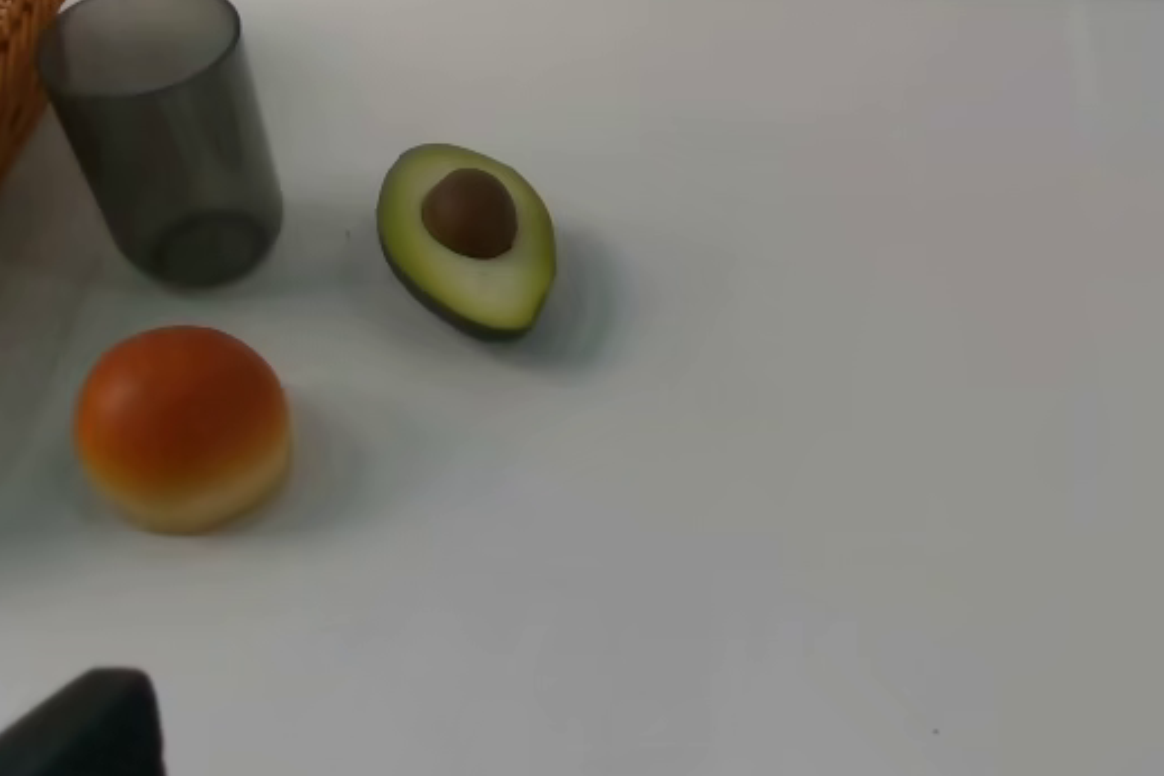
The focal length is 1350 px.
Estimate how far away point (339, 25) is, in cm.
49.8
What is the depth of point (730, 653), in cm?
32.1
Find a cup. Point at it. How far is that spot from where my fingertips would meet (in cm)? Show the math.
Where the fingertips would meet: pixel (686, 707), depth ≈ 12.0 cm
Cup: pixel (164, 128), depth ≈ 36.0 cm
Ahead = object depth - fingertip depth = 36.0 - 12.0 = 24.0 cm
Right of the fingertips ≈ -12.9 cm
Down from the fingertips ≈ -9.2 cm
Distance = √(ahead² + right² + down²) = √(24.0² + (-12.9)² + (-9.2)²) = 28.8 cm
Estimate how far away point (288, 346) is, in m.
0.391
